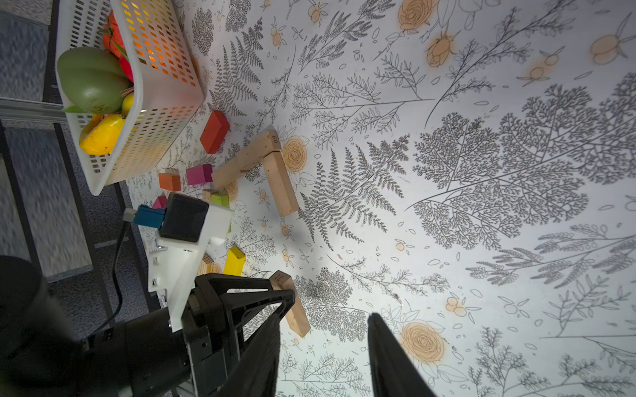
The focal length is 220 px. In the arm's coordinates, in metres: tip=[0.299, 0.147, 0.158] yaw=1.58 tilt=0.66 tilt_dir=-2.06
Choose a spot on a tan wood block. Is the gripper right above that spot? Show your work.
Tan wood block: pixel (283, 195)
Going straight down, the gripper lands at: (409, 234)
Offset right in the picture ≈ -0.149 m
Offset up in the picture ≈ 0.025 m
Picture right, in the arm's axes = (cos(yaw), sin(yaw)) = (cos(1.58), sin(1.58)) = (-0.009, 1.000)
Picture up, in the arm's axes = (-sin(yaw), cos(yaw)) = (-1.000, -0.009)
Move = offset right × picture right + offset up × picture up = -0.149 × (-0.009, 1.000) + 0.025 × (-1.000, -0.009) = (-0.024, -0.149) m
Target = tip + move = (0.299, 0.147) + (-0.024, -0.149) = (0.275, -0.002) m
Distance to move = √((-0.024)² + (-0.149)²) = 0.151 m
Lined up (within 0.02 m)? 0.151 ≥ 0.02, so no
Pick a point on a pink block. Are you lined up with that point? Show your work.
Pink block: pixel (197, 174)
Going straight down, the gripper lands at: (409, 234)
Offset right in the picture ≈ -0.350 m
Offset up in the picture ≈ 0.042 m
Picture right, in the arm's axes = (cos(yaw), sin(yaw)) = (cos(1.58), sin(1.58)) = (-0.009, 1.000)
Picture up, in the arm's axes = (-sin(yaw), cos(yaw)) = (-1.000, -0.009)
Move = offset right × picture right + offset up × picture up = -0.350 × (-0.009, 1.000) + 0.042 × (-1.000, -0.009) = (-0.039, -0.350) m
Target = tip + move = (0.299, 0.147) + (-0.039, -0.350) = (0.260, -0.203) m
Distance to move = √((-0.039)² + (-0.350)²) = 0.352 m
Lined up (within 0.02 m)? 0.352 ≥ 0.02, so no
